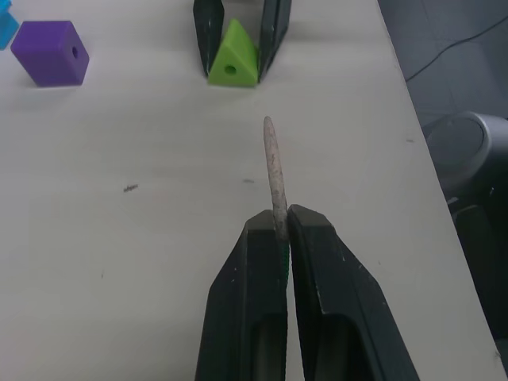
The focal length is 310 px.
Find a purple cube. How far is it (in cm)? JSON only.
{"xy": [48, 48], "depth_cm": 18.3}
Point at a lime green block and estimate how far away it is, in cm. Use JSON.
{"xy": [235, 63], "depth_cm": 18.0}
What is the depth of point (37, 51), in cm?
18.4
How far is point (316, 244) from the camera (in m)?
0.072
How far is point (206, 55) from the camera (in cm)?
19.1
